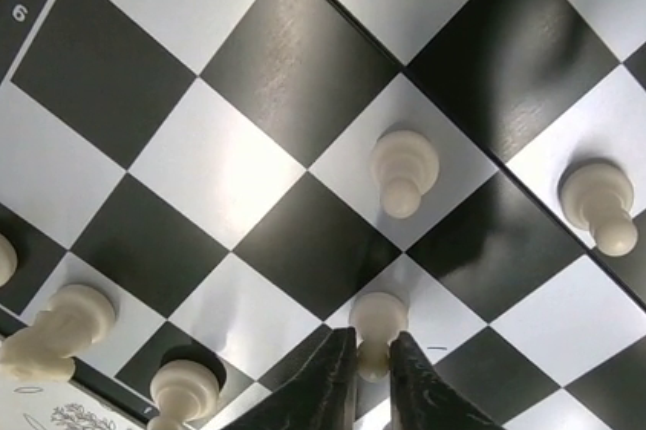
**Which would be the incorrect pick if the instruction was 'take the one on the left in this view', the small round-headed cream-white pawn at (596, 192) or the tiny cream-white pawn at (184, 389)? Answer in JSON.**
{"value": "the small round-headed cream-white pawn"}

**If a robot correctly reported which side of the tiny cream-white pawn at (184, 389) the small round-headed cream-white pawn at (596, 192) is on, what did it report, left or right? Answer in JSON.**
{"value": "right"}

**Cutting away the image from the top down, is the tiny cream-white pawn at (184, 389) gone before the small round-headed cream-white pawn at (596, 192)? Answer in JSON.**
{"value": "no"}

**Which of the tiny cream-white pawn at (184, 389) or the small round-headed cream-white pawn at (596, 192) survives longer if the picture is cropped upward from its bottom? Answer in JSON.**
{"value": "the small round-headed cream-white pawn"}

